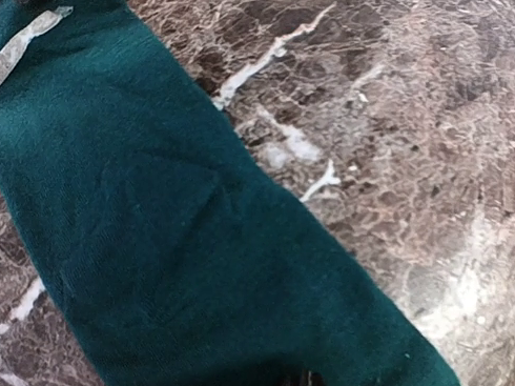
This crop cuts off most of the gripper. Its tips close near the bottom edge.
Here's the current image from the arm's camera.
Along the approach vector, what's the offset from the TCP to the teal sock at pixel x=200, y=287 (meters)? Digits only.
0.015
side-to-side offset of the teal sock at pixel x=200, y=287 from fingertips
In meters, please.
0.027 left
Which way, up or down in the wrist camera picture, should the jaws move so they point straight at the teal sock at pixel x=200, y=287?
up
